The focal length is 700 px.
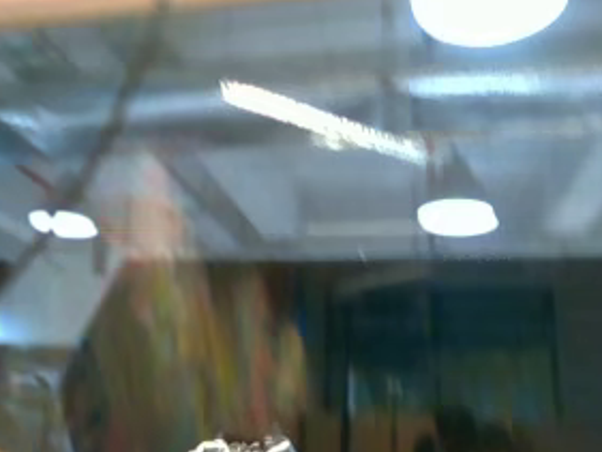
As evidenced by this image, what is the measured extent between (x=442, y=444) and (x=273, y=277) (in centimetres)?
50.0

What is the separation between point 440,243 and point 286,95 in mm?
502

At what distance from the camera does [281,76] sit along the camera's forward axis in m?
1.693

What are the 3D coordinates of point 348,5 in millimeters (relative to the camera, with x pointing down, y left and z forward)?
(-511, -105, 1637)

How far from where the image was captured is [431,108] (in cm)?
164.3

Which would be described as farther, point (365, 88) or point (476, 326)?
point (365, 88)

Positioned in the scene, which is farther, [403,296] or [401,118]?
[401,118]

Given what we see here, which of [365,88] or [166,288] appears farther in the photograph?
[365,88]

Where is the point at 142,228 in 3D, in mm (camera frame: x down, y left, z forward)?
(5, 378, 1622)

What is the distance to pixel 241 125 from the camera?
167.5 centimetres

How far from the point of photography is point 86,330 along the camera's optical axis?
54.22 inches

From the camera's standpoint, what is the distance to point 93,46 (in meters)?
1.620

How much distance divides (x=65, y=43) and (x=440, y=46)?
880 millimetres

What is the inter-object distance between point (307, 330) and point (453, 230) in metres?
0.389

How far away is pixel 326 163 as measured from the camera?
1.649 m

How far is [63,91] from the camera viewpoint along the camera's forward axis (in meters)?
1.620

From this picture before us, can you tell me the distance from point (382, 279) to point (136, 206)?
59.8cm

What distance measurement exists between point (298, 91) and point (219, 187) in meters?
0.299

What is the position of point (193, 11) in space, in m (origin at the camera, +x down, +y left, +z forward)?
(-0.527, 0.266, 1.701)

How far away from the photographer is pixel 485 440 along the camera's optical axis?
143.1 centimetres

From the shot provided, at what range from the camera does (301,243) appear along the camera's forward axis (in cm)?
160.3
